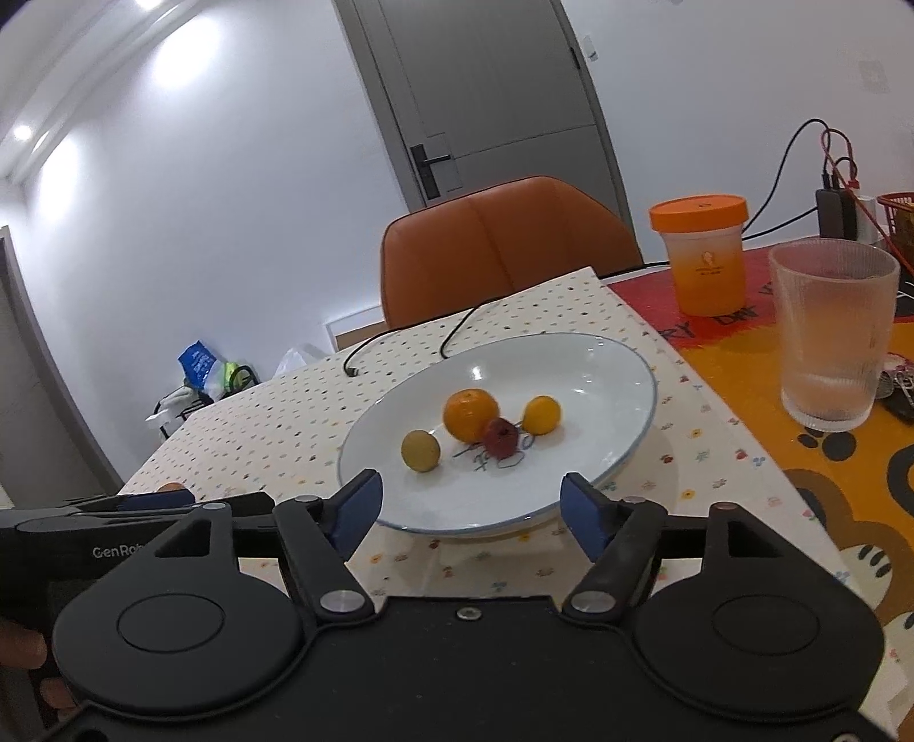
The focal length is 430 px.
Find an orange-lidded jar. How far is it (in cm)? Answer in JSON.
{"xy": [700, 230], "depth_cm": 32.1}
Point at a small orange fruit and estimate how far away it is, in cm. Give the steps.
Pixel: (468, 413)
Edges: (452, 435), (485, 391)
Size in pixels = sqrt((485 - 452)^2 + (435 - 391)^2) = 55 px
Actual size ≈ 3.7 cm
Distance = focal length * actual size / size in pixels = 430 * 3.7 / 55 = 28.9 cm
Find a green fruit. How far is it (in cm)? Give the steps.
Pixel: (420, 449)
Edges: (420, 430), (420, 472)
Size in pixels = 472 - 430 = 42 px
Actual size ≈ 2.8 cm
Distance = focal length * actual size / size in pixels = 430 * 2.8 / 42 = 28.7 cm
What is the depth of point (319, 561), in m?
0.067
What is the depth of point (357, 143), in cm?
152.4
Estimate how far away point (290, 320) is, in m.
1.837
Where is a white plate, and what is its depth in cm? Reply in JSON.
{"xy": [604, 387], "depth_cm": 28.0}
